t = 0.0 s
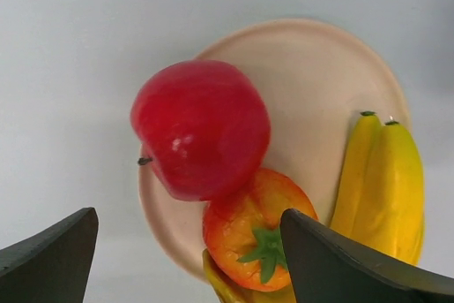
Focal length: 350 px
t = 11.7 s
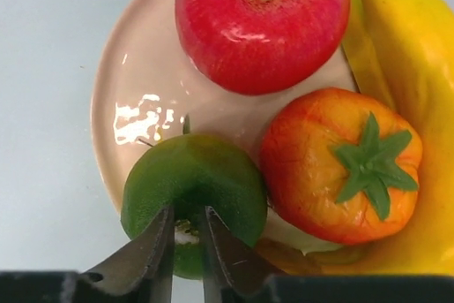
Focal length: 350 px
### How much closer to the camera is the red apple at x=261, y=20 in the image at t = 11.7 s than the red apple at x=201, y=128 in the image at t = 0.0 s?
3.2 cm

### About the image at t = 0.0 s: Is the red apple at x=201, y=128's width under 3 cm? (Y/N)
N

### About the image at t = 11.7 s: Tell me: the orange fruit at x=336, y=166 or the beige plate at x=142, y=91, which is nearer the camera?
the orange fruit

